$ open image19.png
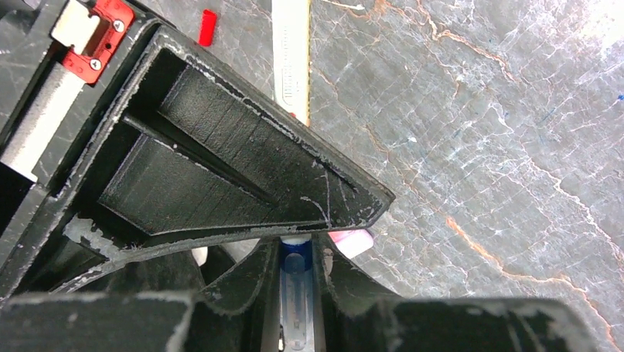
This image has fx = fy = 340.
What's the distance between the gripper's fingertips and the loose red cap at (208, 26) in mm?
247
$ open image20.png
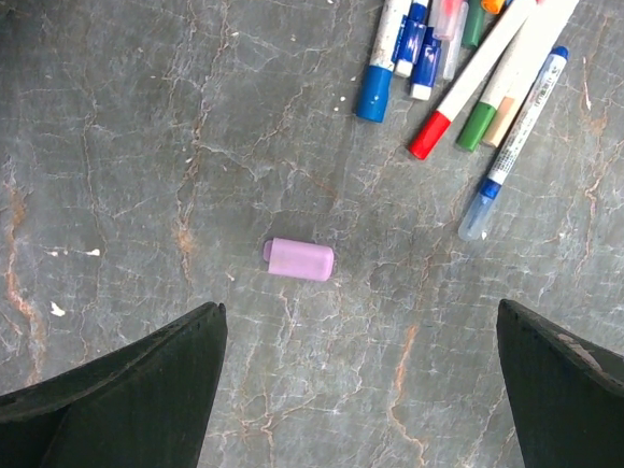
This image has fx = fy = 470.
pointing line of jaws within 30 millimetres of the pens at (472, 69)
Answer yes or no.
No
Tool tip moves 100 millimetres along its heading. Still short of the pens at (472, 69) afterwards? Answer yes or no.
Yes
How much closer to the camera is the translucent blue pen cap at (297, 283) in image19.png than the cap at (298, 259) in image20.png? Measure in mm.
170
